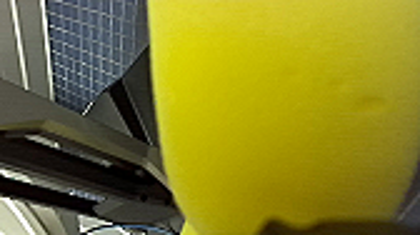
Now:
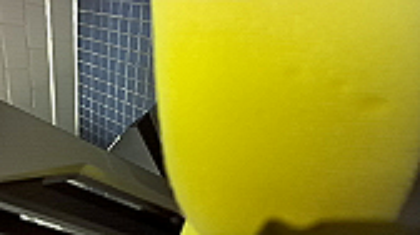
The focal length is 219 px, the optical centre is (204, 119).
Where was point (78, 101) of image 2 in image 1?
[51, 68]
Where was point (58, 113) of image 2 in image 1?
[29, 80]
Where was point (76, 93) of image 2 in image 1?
[48, 60]
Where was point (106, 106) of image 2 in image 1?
[79, 73]
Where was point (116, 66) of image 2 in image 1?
[91, 32]
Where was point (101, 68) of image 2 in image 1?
[71, 33]
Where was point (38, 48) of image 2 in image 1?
[0, 8]
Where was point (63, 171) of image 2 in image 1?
[28, 125]
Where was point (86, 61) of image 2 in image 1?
[57, 26]
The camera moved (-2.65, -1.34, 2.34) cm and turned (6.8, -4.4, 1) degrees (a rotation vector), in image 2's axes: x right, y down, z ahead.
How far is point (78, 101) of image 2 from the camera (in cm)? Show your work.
In image 1: (51, 68)
Lens distortion: small
Corrected for the turn = (51, 68) rotated by (-6.8, 4.4, -1) degrees = (77, 99)
Shift in y = 99 - 101 = -2 px, too small to triangulate
Estimated depth ~ 106.0 cm
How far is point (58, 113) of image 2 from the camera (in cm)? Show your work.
In image 1: (29, 80)
Lens distortion: small
Corrected for the turn = (29, 80) rotated by (-6.8, 4.4, -1) degrees = (57, 110)
Shift in y = 110 - 113 = -3 px, too small to triangulate
Estimated depth ~ 101.5 cm
